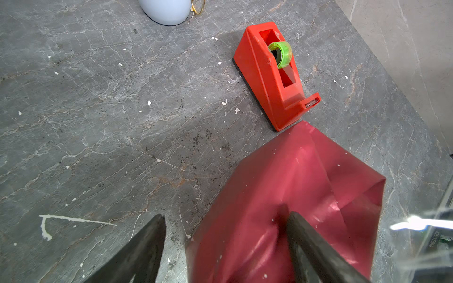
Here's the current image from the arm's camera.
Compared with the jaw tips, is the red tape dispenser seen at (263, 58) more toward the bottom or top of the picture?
top
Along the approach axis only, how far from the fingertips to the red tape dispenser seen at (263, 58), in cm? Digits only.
19.8
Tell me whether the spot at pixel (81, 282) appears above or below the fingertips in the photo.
below
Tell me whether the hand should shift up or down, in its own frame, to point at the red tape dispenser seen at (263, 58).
up
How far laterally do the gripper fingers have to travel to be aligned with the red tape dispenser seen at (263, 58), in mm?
59 to the right
